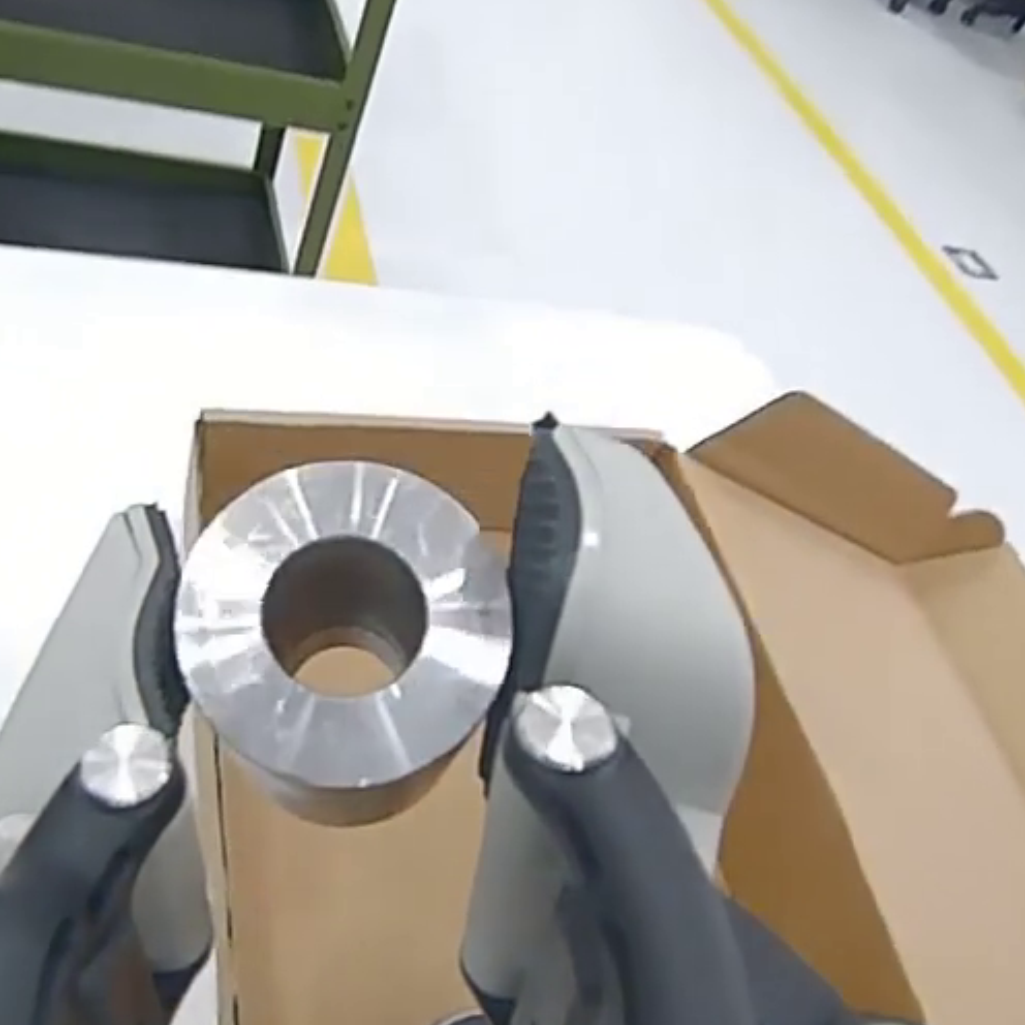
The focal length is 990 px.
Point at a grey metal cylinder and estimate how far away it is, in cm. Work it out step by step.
Position in the image: (242, 654)
Edge pixels: (226, 749), (460, 507)
Span in the image = √((460 - 226)² + (749 - 507)²) = 337 px
Actual span ≈ 3.7 cm
Depth = focal length × actual span / span in the image = 990 × 3.7 / 337 = 10.9 cm
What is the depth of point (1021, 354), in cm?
193.0
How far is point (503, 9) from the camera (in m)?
2.339
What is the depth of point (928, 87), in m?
2.796
